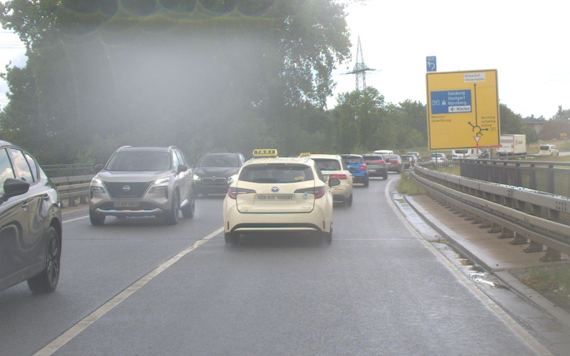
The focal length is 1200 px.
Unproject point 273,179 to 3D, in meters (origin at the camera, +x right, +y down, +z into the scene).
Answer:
(-0.19, 0.01, 19.72)

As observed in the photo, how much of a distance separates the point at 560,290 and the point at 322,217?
244 inches

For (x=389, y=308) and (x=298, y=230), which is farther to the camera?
(x=298, y=230)

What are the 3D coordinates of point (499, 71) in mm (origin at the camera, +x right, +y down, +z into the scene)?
(12220, -6045, 68222)

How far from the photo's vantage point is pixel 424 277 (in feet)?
47.5

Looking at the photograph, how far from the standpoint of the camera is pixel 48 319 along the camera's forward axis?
442 inches

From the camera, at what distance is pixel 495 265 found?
15.4 metres

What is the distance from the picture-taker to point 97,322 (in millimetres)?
10871

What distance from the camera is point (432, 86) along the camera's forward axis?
6878cm

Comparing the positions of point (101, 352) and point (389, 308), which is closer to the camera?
point (101, 352)

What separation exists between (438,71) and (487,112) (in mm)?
3648

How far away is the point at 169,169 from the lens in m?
26.7

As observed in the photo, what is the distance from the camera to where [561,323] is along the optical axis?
1076 cm

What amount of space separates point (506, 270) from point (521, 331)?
14.8 feet

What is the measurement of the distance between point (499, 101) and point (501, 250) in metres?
52.1

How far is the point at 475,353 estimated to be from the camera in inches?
365

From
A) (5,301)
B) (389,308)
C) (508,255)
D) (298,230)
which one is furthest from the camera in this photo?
(298,230)

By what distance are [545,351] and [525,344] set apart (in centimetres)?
31

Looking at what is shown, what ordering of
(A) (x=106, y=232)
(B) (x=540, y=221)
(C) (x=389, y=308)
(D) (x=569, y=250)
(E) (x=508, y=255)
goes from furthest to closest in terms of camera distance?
(A) (x=106, y=232)
(E) (x=508, y=255)
(B) (x=540, y=221)
(D) (x=569, y=250)
(C) (x=389, y=308)

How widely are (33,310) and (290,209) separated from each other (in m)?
7.43

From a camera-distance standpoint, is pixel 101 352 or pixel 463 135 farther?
pixel 463 135

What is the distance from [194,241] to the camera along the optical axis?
20.4m

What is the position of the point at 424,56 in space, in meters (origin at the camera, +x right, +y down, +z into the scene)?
(8.00, -6.92, 68.64)
